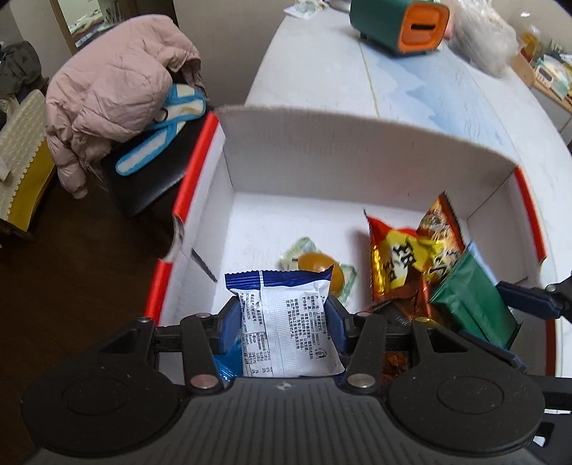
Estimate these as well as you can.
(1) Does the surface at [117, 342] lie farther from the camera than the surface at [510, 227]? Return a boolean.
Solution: False
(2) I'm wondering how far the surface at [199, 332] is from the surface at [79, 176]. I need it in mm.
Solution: 949 mm
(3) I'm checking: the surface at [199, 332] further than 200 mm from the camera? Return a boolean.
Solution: False
